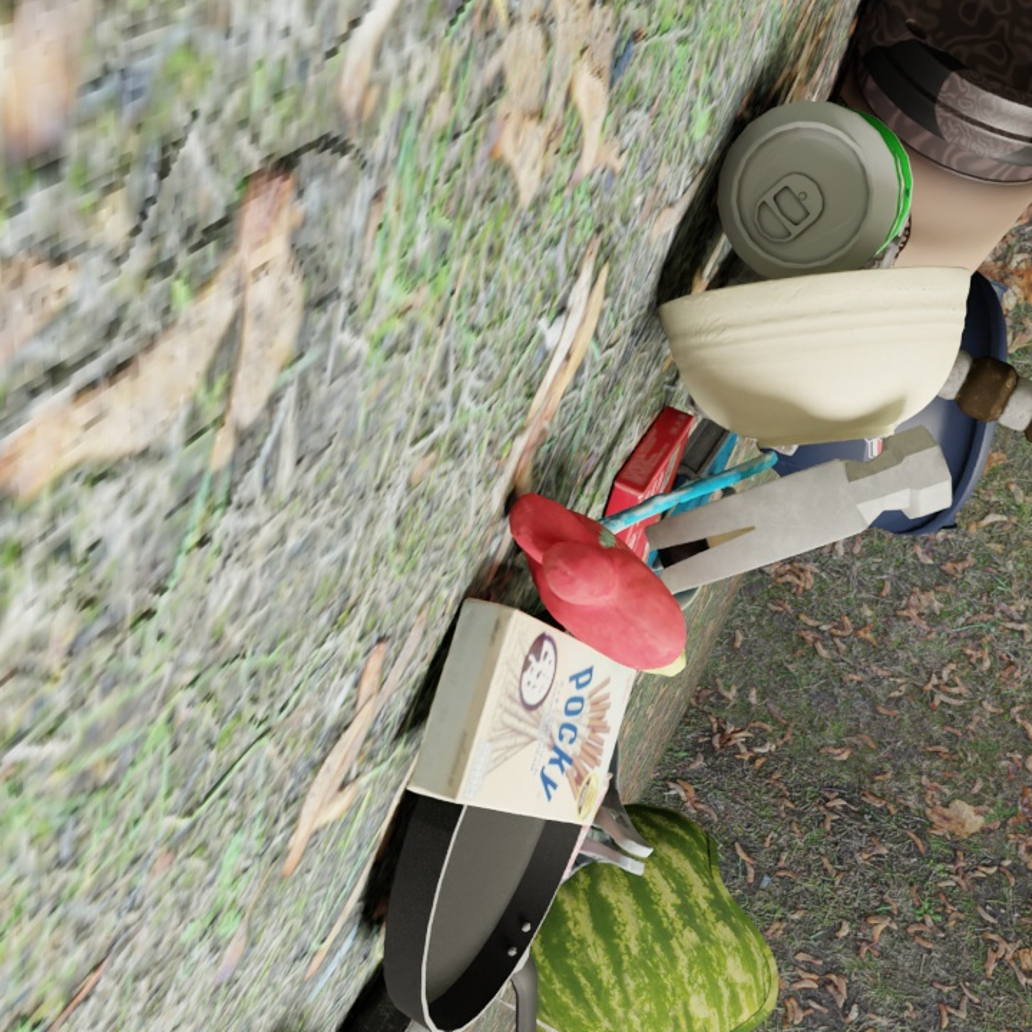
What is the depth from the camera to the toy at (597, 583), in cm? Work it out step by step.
Edge pixels: (513, 503), (679, 670)
Actual span parallel to the image plane ≈ 10.3 cm
Span in the image = √((679 − 513)² + (670 − 503)²) = 235 px
Focal length ≈ 1320 px
Depth = focal length × actual span ÷ span in the image = 1320 × 10.3 ÷ 235 = 57.9 cm
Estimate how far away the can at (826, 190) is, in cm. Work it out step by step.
Edge pixels: (717, 190), (911, 189)
Actual span parallel to the image plane ≈ 10.1 cm
Span in the image = √((911 − 717)² + (190 − 189)²) = 194 px
Depth = focal length × actual span ÷ span in the image = 1320 × 10.1 ÷ 194 = 68.7 cm
